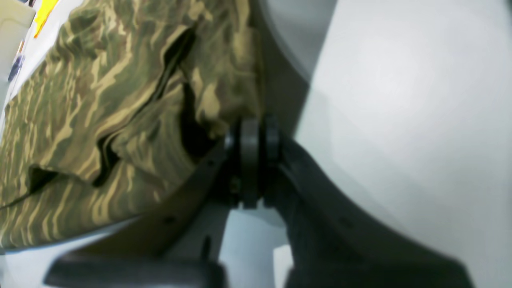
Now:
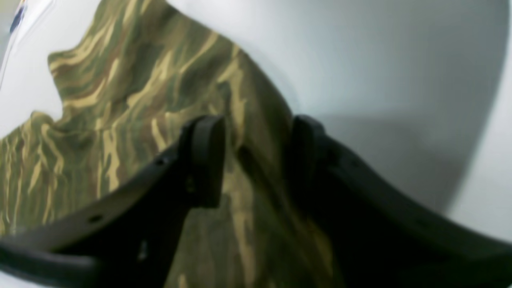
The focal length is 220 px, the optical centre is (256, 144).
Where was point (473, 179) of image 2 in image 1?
[313, 99]
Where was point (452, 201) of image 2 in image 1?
[304, 115]
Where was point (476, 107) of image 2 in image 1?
[310, 61]
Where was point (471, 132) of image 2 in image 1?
[309, 74]
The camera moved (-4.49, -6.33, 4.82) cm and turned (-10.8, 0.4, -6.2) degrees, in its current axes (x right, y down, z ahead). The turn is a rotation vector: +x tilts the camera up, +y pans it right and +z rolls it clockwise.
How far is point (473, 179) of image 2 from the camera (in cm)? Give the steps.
In image 1: (313, 99)
Lens distortion: small
Without the rotation = (313, 99) rotated by (10.8, -0.4, 6.2) degrees = (322, 61)
Disparity in x = 322 - 473 = -151 px
Pixels from centre = 322 - 256 = 66 px
Depth = (focal length * move right - pixels from centre * move ahead) / disparity = (220 * (-4.49) - 66 * 4.82) / (-151) = (-987.8 - 318.12) / (-151) = -1305.92 / (-151) = 8.6 cm
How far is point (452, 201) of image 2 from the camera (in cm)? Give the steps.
In image 1: (304, 115)
Lens distortion: small
Without the rotation = (304, 115) rotated by (10.8, -0.4, 6.2) degrees = (310, 77)
Disparity in x = 310 - 452 = -142 px
Pixels from centre = 310 - 256 = 54 px
Depth = (focal length * move right - pixels from centre * move ahead) / disparity = (220 * (-4.49) - 54 * 4.82) / (-142) = (-987.8 - 260.28) / (-142) = -1248.08 / (-142) = 8.8 cm
